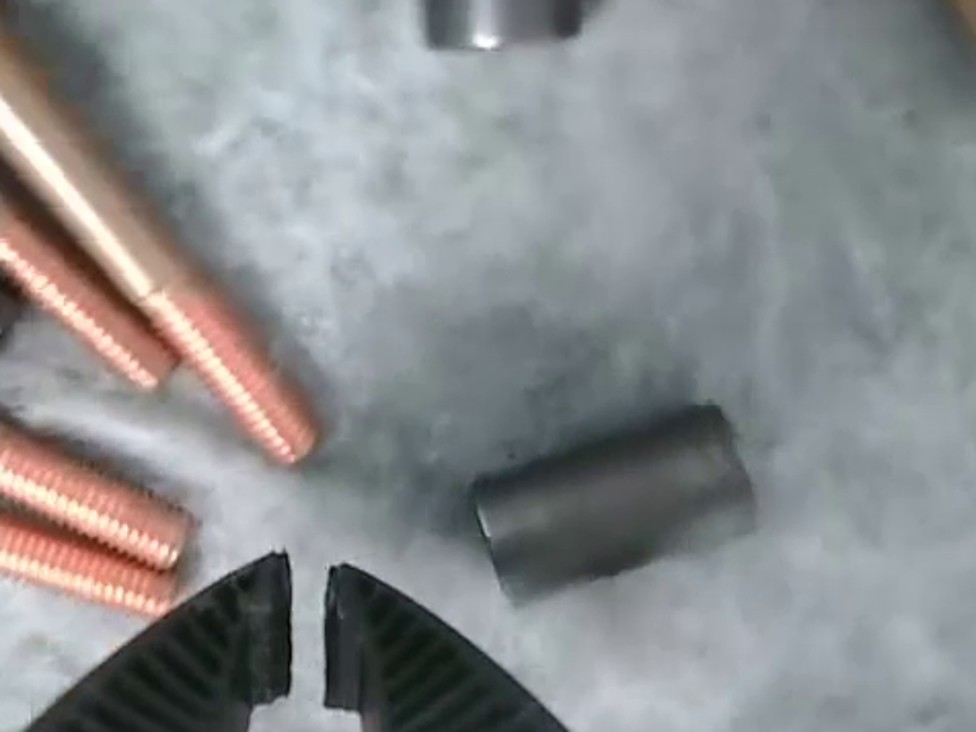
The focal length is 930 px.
Q: distance from camera to the loose sleeve @ 611,496?
A: 4.9 inches, roughly.
Q: Compute the real length of the loose sleeve @ 611,496.
A: I'd guess 1.4 inches.
Q: How wide does the hand have to open to take the loose sleeve @ 611,496?
A: That'd be about 0.7 inches.
